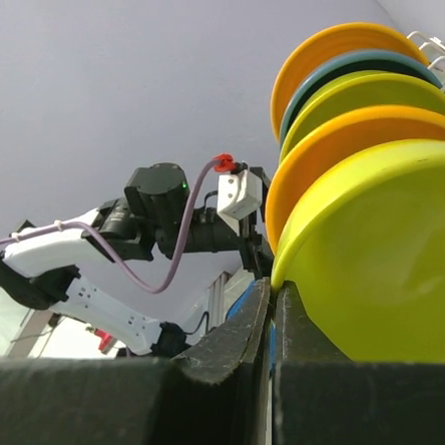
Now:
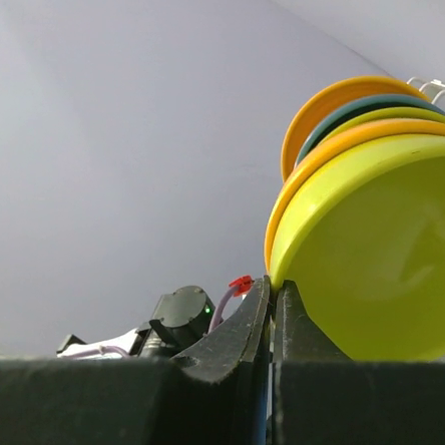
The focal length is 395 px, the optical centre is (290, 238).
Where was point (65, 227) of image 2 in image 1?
[20, 111]
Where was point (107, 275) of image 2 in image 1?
[63, 171]
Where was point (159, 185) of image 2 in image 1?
[130, 85]
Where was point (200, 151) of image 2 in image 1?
[179, 56]
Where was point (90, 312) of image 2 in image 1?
[42, 206]
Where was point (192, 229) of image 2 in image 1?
[160, 138]
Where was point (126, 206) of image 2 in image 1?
[91, 102]
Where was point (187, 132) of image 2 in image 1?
[168, 32]
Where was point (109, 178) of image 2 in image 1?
[75, 67]
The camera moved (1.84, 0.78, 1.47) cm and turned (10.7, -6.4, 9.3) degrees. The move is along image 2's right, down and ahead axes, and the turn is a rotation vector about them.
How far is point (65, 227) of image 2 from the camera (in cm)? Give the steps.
In image 1: (20, 111)
Lens distortion: too large to triangulate
Depth ≈ 88.9 cm
